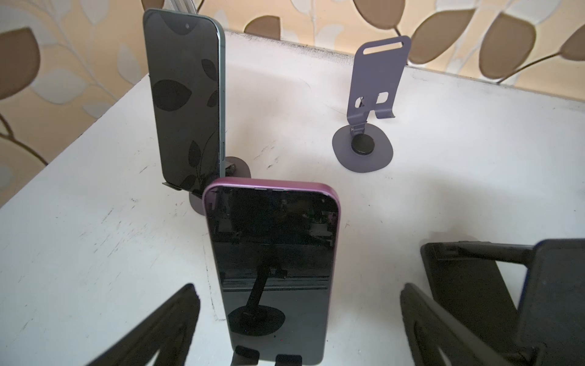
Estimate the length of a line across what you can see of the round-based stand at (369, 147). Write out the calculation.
True span ≈ 8.3 cm
Edge pixels: (333, 150), (391, 146)
Apparent span = √((391 - 333)² + (150 - 146)²) = 58 px
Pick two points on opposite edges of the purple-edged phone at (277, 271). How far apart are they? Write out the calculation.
True span ≈ 7.0 cm
Edge pixels: (216, 267), (332, 275)
Apparent span = √((332 - 216)² + (275 - 267)²) = 116 px
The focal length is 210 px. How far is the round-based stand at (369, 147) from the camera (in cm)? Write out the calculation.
Distance = focal length × true span / apparent span = 210 × 8.3 / 58 = 30.1 cm
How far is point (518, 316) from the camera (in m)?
0.124
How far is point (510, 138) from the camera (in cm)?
29.7
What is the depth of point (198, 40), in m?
0.157
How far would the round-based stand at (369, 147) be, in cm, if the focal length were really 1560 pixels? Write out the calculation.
Distance = focal length × true span / apparent span = 1560 × 8.3 / 58 = 223.2 cm
